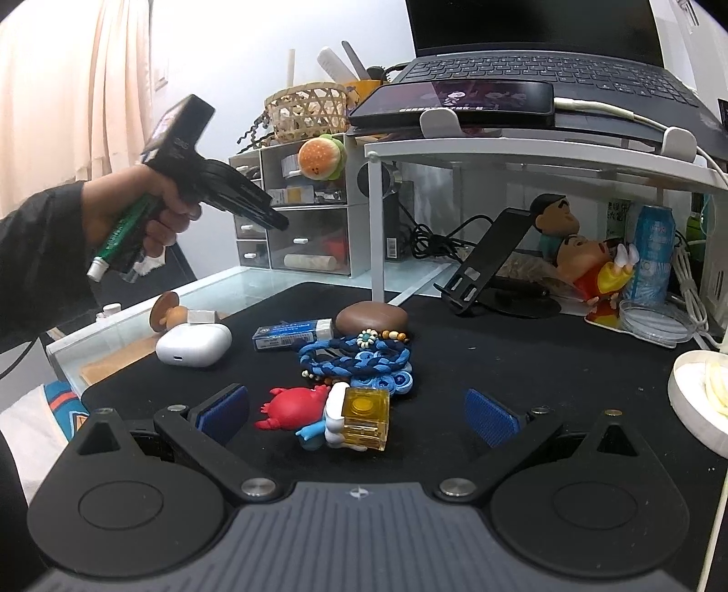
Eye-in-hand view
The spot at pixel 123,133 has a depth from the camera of 71.3 centimetres.
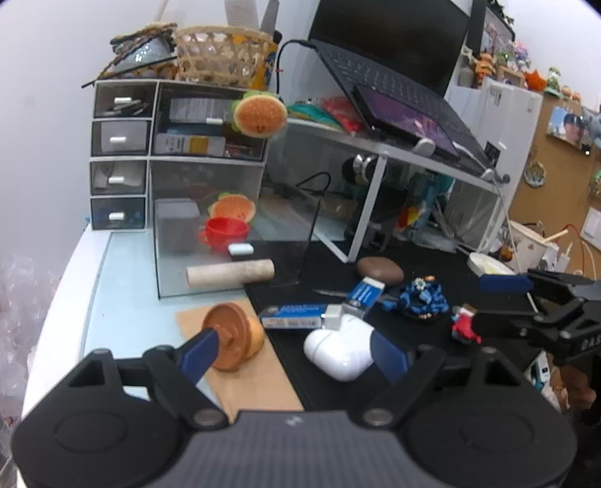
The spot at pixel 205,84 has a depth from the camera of 27.7 centimetres.
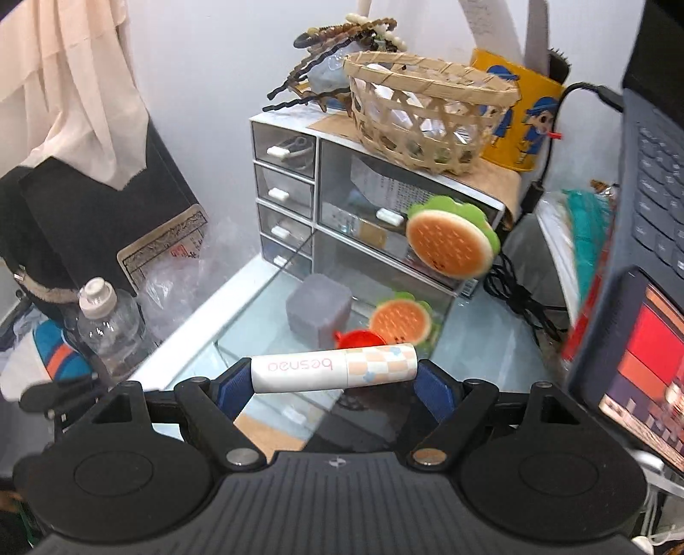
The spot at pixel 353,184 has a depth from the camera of 24.9 centimetres.
